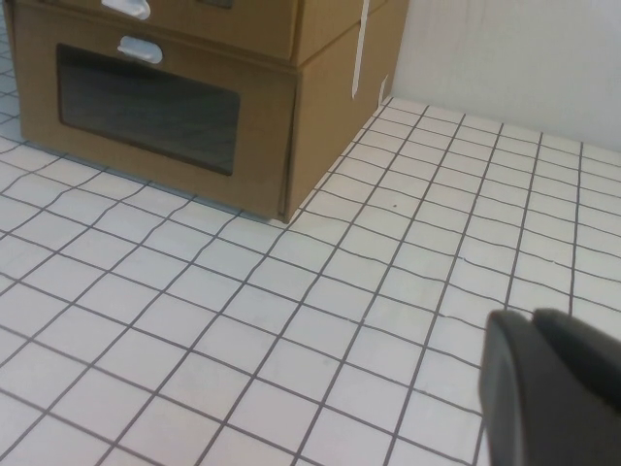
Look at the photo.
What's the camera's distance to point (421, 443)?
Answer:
about 350 millimetres
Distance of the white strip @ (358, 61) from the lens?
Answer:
about 565 millimetres
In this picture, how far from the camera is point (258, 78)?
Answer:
about 443 millimetres
